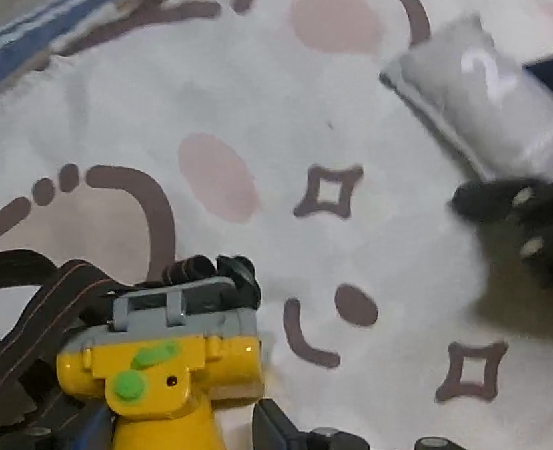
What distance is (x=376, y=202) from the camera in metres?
0.222

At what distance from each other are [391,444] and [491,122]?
14.9 cm

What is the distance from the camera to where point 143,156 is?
227 millimetres

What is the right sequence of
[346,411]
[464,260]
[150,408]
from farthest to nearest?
[464,260] → [346,411] → [150,408]

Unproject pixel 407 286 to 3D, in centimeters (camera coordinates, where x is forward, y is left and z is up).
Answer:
(20.4, -5.5, -2.4)

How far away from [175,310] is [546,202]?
13.2cm

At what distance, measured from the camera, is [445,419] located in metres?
0.174

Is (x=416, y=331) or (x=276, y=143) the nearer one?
(x=416, y=331)

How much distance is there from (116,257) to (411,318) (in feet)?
0.422

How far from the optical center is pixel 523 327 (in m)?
0.188

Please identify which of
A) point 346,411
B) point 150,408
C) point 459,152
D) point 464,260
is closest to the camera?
point 150,408

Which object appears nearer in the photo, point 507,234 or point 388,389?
point 388,389

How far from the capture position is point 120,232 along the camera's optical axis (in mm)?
214

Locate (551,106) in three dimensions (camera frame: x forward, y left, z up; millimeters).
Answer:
(215, -138, 61)

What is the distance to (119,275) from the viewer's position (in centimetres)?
20.7

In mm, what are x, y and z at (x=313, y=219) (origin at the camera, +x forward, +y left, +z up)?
(220, -16, 3)

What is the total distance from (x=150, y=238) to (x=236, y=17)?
5.03 inches

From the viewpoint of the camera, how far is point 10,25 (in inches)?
11.75

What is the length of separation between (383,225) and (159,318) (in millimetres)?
112

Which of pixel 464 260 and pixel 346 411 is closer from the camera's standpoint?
pixel 346 411

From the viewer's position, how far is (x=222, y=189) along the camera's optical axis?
0.224m

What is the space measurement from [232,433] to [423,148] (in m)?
0.155

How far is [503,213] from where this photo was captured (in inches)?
7.70
